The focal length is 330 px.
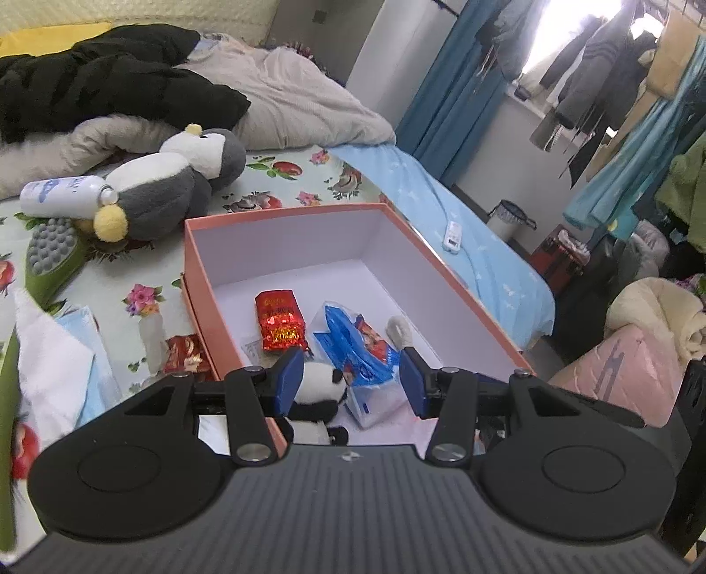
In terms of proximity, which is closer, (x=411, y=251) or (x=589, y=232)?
(x=411, y=251)

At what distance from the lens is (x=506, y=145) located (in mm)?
2107

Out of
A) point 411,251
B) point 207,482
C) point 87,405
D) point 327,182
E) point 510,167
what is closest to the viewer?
point 207,482

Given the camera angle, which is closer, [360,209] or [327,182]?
[360,209]

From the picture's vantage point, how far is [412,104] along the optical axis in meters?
2.30

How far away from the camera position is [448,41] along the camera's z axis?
191.9 cm

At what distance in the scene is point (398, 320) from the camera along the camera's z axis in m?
0.46

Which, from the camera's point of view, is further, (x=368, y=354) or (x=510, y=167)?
(x=510, y=167)

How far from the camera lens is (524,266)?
85.3 cm

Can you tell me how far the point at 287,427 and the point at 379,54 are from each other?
2.15 m

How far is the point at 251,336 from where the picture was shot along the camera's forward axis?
0.40m

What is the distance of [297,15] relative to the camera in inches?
62.53

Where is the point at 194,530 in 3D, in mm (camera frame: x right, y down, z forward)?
(-25, 40, 37)

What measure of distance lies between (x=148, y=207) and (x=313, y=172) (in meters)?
0.46

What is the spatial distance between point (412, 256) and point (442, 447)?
1.435 feet

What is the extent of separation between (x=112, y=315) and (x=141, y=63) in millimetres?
483

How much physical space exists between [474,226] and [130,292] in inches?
33.16

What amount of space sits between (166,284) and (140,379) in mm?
144

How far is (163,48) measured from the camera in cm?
59.4

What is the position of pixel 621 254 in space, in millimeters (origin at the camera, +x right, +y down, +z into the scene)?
(1354, -116, 1251)

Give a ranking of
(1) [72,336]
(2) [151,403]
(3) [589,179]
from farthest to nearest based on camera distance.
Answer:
(3) [589,179], (1) [72,336], (2) [151,403]

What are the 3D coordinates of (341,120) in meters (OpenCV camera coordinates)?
(-0.030, -0.453, 0.883)

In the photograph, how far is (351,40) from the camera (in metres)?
1.67
